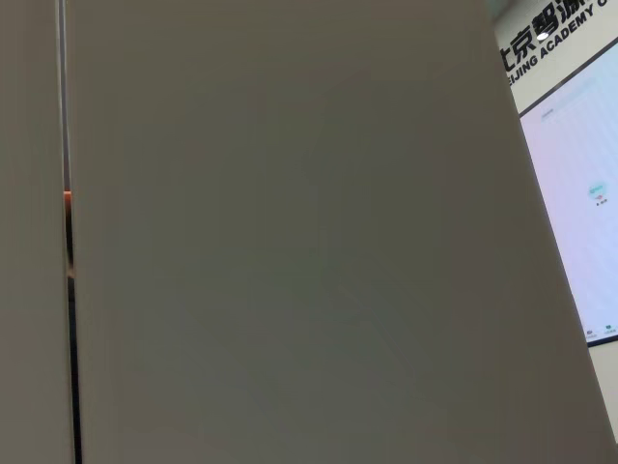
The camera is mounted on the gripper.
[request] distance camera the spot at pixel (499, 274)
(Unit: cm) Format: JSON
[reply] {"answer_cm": 47.7}
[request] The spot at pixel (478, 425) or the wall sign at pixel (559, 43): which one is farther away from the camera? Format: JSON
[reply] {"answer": "wall sign at pixel (559, 43)"}
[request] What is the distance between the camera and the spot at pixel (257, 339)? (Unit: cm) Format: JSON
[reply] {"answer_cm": 37.8}
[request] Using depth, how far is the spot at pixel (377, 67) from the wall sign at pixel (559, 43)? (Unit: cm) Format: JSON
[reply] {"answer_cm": 598.1}
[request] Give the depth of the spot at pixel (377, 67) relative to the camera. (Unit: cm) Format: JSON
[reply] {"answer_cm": 49.5}
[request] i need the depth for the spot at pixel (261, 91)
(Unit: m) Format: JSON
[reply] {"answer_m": 0.441}
